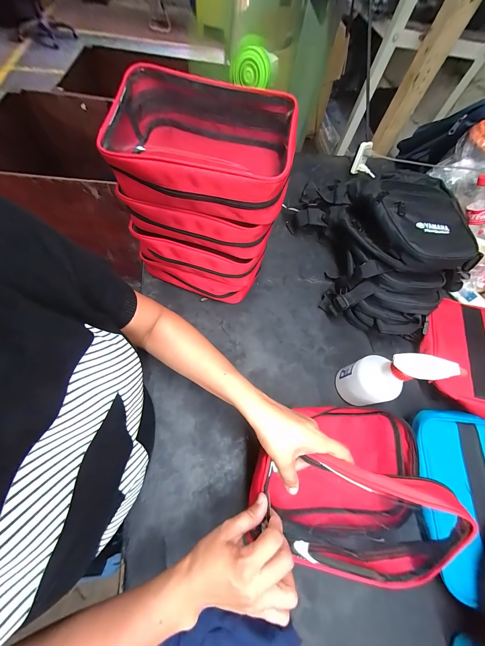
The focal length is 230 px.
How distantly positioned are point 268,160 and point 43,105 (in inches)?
57.41

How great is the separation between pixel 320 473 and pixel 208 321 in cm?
35.5

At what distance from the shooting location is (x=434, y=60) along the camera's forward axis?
2.403 feet

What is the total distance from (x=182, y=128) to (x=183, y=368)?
0.397 metres

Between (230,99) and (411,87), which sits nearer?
(230,99)

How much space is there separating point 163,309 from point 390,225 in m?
0.425

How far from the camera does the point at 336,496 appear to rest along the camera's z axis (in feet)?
1.269

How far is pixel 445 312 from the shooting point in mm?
505

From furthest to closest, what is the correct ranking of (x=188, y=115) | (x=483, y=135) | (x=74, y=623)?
(x=483, y=135) > (x=188, y=115) > (x=74, y=623)

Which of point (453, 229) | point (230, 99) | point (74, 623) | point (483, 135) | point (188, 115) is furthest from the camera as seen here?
point (483, 135)

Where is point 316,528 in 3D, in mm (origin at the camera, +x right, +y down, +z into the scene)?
(110, 309, 346)

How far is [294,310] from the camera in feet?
1.755

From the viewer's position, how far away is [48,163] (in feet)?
4.191

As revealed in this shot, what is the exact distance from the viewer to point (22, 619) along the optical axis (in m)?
0.152

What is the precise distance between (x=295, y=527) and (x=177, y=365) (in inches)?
11.70

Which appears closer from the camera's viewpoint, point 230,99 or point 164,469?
point 230,99

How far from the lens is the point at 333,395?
1.490 ft

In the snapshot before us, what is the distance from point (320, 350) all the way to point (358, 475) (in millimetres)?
261

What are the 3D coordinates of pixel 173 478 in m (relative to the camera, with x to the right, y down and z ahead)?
(-0.111, 0.251, 0.371)

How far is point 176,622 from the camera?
0.765 ft

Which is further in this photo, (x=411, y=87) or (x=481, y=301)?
(x=411, y=87)

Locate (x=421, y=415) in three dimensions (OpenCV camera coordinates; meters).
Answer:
(0.323, 0.167, 0.417)

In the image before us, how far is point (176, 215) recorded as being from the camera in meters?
0.350
